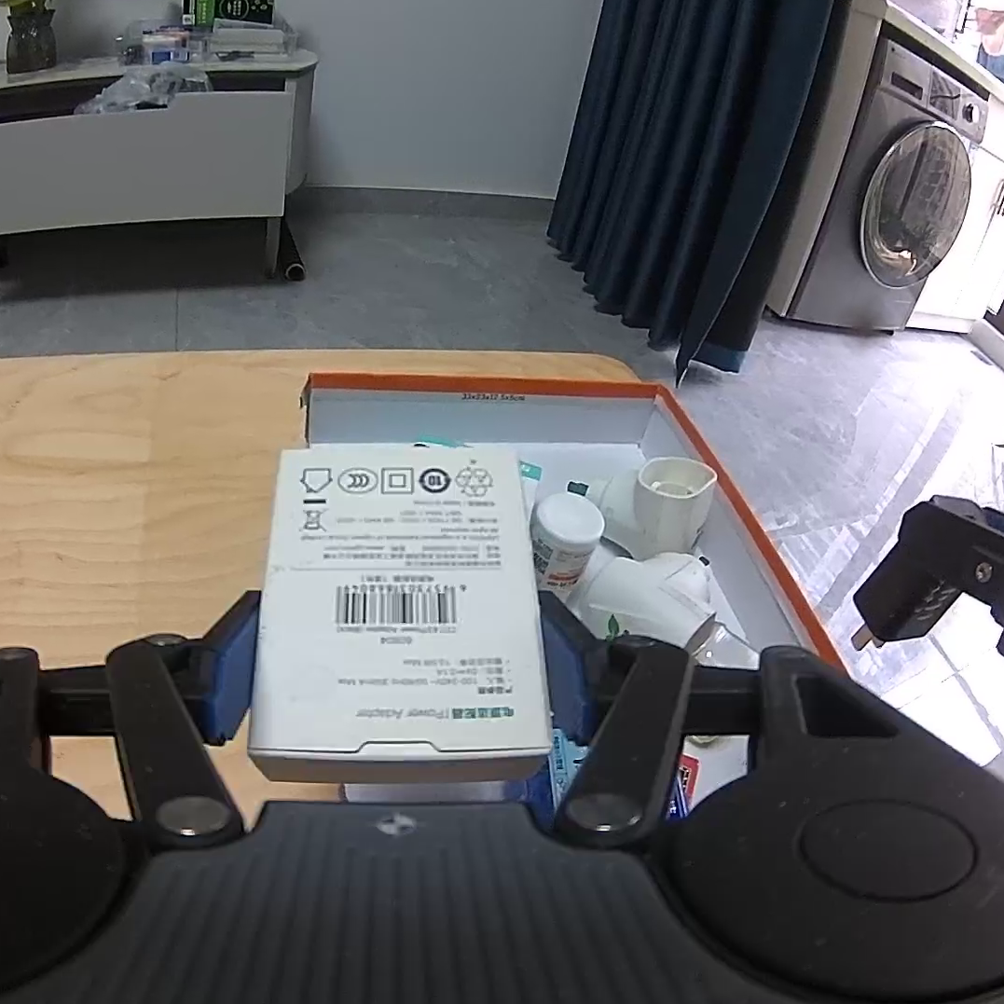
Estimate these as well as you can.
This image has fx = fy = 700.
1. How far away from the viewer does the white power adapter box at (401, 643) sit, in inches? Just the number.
5.1
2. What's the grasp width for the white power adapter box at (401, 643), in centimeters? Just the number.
5.5
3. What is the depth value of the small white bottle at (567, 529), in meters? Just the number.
0.305
